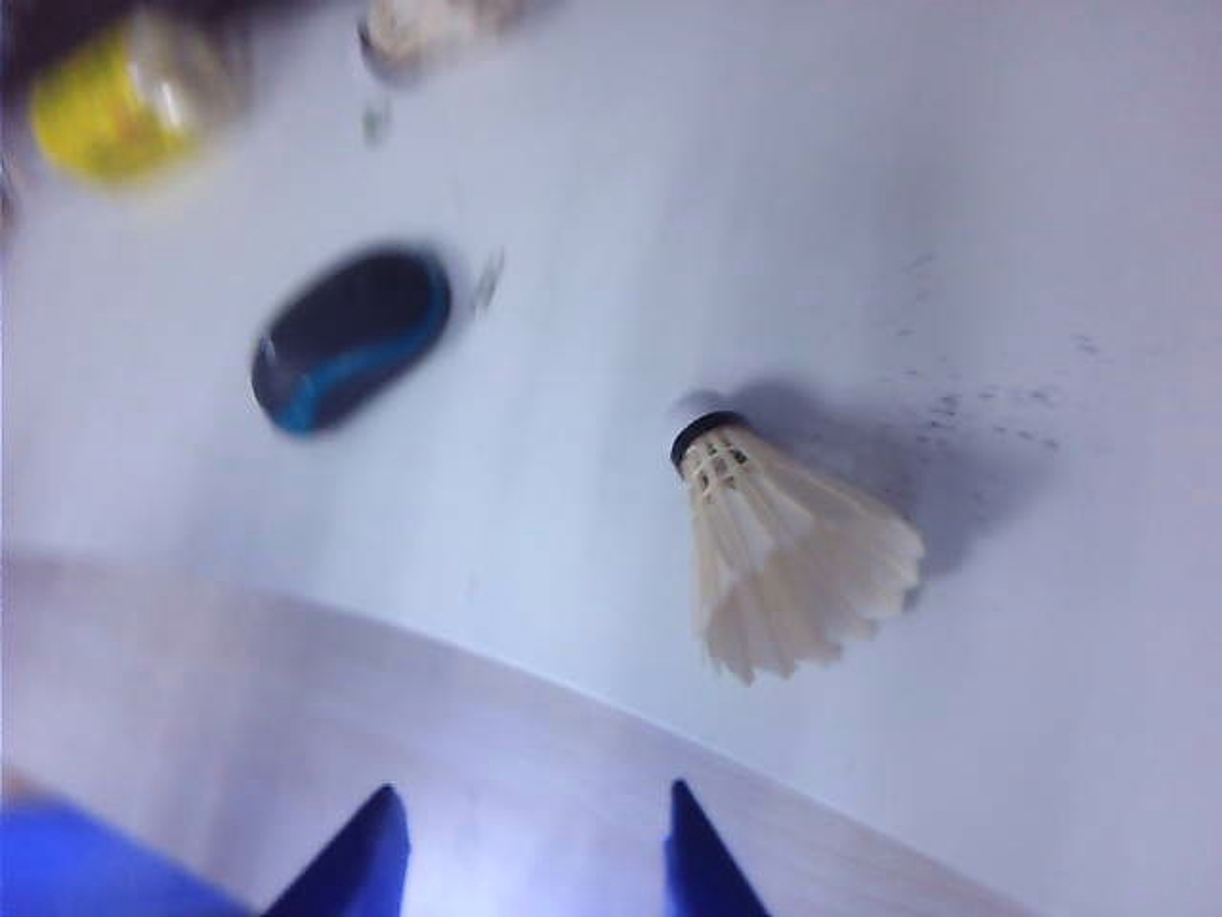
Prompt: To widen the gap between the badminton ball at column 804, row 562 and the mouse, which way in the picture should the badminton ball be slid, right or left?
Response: right

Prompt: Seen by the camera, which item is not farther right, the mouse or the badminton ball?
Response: the mouse

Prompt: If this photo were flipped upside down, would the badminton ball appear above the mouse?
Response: yes

